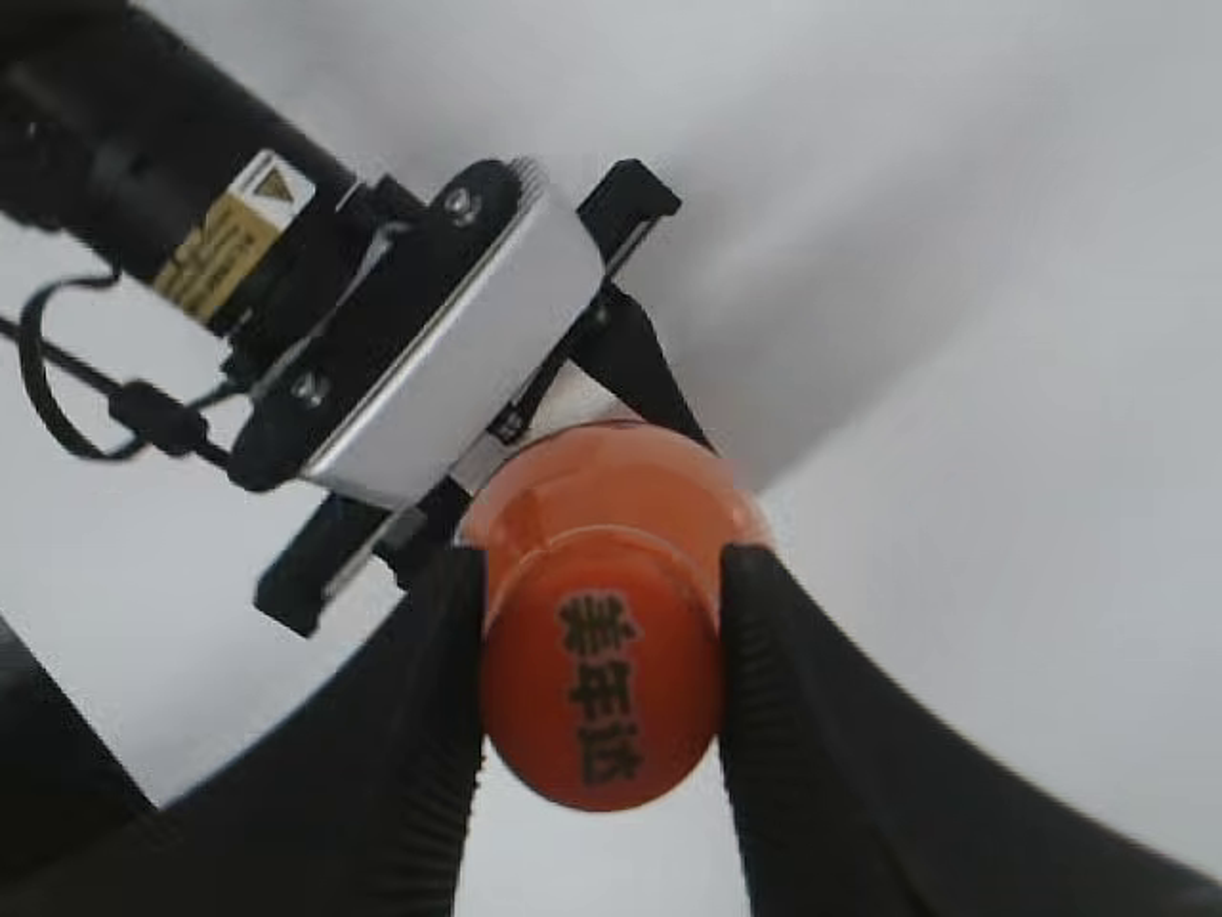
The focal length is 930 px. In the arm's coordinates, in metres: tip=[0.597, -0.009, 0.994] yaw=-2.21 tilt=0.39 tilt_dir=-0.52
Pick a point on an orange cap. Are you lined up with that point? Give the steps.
Orange cap: at (602, 619)
Spot straight below the gripper: (606, 620)
Offset right in the picture ≈ 0.000 m
Offset up in the picture ≈ 0.004 m
Picture right, in the arm's axes = (cos(yaw), sin(yaw)) = (cos(-2.21), sin(-2.21)) = (-0.597, -0.803)
Picture up, in the arm's axes = (-sin(yaw), cos(yaw)) = (0.803, -0.597)
Move = offset right × picture right + offset up × picture up = 0.000 × (-0.597, -0.803) + 0.004 × (0.803, -0.597) = (0.003, -0.002) m
New position = tip + move = (0.597, -0.009) + (0.003, -0.002) = (0.600, -0.011) m
Distance to move = √(0.003² + (-0.002)²) = 0.004 m
Lined up (within 0.02 m)? 0.004 < 0.02, so yes
